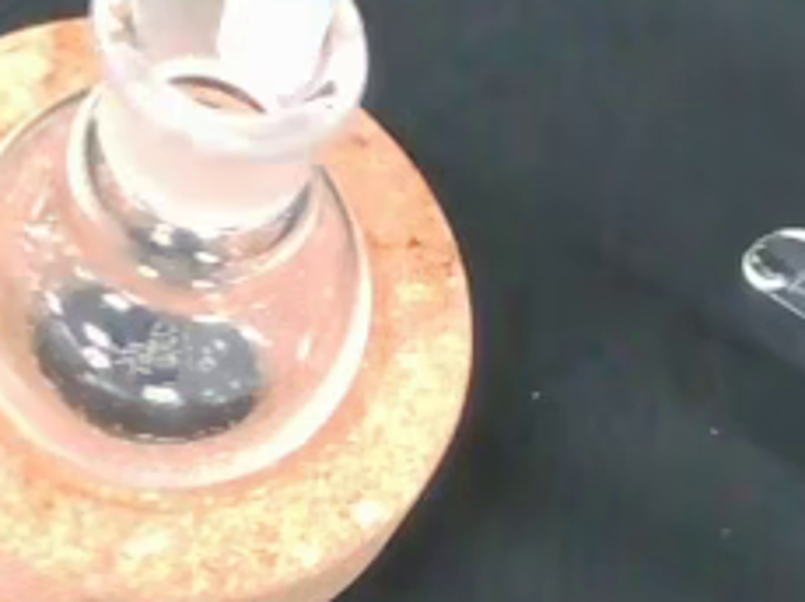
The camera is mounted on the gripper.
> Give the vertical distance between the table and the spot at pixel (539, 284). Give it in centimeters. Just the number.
0.0
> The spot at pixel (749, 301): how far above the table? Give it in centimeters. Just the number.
0.0
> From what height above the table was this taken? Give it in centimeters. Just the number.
28.2
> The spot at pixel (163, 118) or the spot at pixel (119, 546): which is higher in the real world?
spot at pixel (163, 118)
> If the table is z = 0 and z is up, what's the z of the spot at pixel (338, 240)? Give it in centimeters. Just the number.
4.2
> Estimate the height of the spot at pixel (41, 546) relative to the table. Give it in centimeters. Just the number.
2.7
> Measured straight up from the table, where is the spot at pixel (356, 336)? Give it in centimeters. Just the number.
3.2
